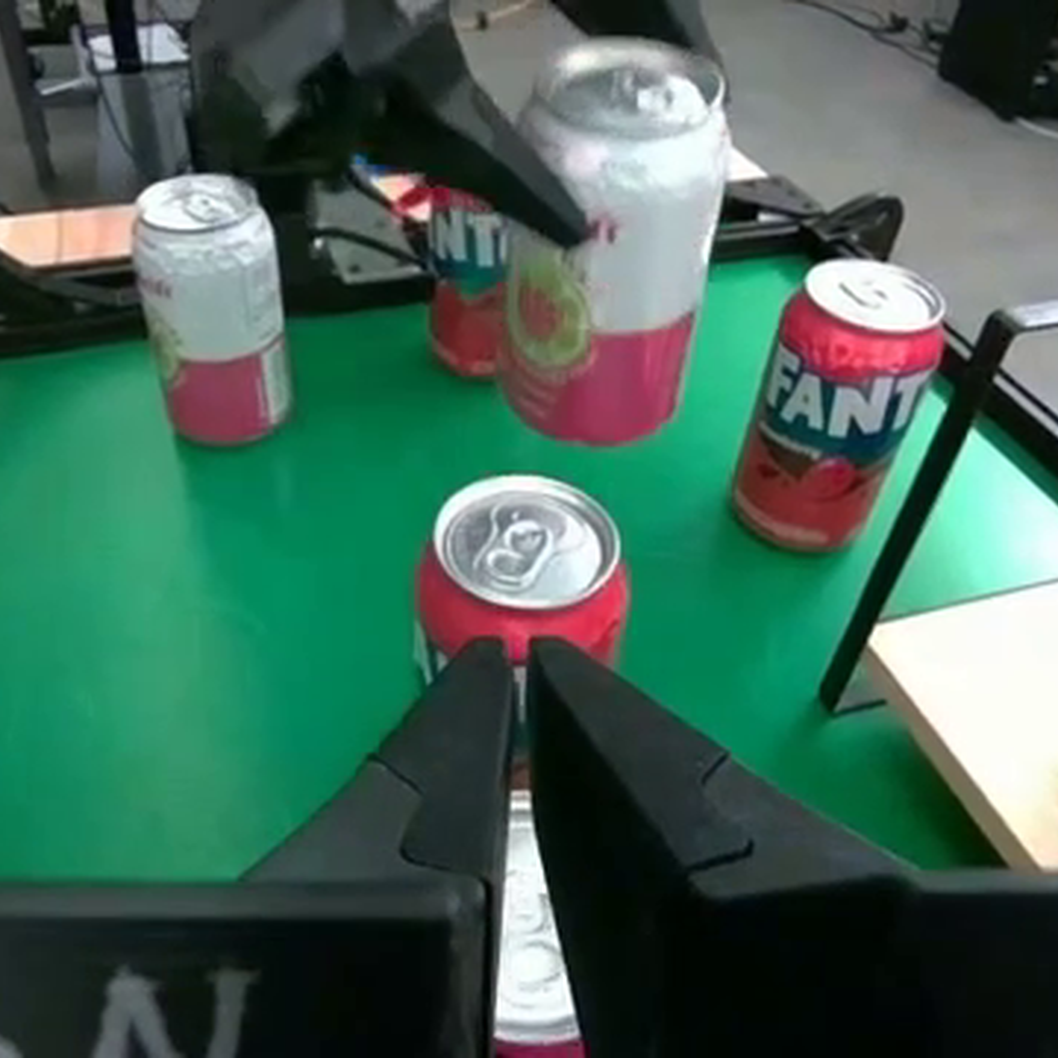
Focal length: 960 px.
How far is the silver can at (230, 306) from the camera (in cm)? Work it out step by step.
Physical span ~ 6.4 cm
Edges: (144, 317), (281, 300)
Apparent span = sqrt((281 - 144)**2 + (317 - 300)**2) = 138 px
Distance from the camera = focal length * physical span / apparent span = 960 * 6.4 / 138 = 44.5 cm
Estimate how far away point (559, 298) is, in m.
0.29
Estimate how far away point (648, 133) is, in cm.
25.7
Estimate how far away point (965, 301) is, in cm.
215.5
